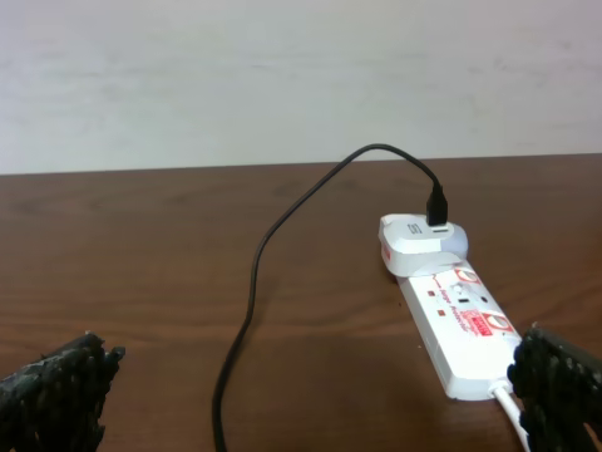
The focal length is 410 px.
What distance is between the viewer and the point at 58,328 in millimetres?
343

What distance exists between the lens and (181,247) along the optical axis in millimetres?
438

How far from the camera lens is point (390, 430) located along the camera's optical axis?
0.839ft

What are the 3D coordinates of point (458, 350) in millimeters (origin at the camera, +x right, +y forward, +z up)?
(108, 277, -85)

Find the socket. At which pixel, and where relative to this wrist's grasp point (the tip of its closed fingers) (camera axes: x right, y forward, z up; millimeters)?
[463, 332], offset (115, 193, -41)

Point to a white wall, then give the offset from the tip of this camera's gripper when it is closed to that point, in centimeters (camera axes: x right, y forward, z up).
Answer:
(282,75), offset (-2.5, 46.1, 24.0)

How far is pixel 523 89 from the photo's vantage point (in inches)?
23.02

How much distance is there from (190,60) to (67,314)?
1.154 ft

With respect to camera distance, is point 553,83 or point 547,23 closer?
point 547,23

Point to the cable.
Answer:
(257,256)

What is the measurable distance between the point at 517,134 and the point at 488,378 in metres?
0.479

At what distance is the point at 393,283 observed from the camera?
0.377m

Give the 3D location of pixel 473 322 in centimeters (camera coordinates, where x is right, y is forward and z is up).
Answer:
(12.6, 29.5, -7.0)

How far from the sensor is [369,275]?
15.23 inches

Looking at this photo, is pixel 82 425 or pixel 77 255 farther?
pixel 77 255

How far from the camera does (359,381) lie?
288 millimetres

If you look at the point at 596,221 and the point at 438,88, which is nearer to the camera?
the point at 596,221

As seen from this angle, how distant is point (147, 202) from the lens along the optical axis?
0.529m

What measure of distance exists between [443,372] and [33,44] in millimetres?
597

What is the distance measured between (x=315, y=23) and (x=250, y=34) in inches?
3.38
